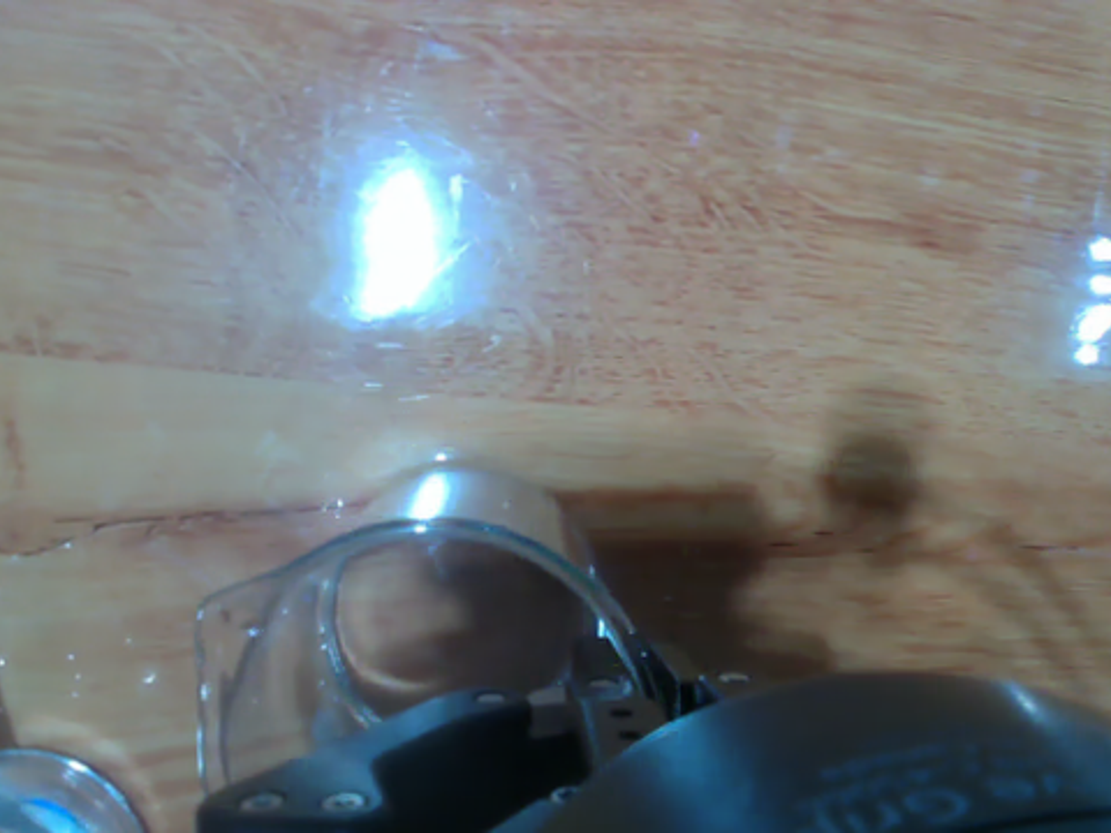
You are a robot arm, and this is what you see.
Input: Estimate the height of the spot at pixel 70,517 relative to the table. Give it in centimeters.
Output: Its height is 0.0 cm.
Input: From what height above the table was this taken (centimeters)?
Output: It's 29.5 cm up.
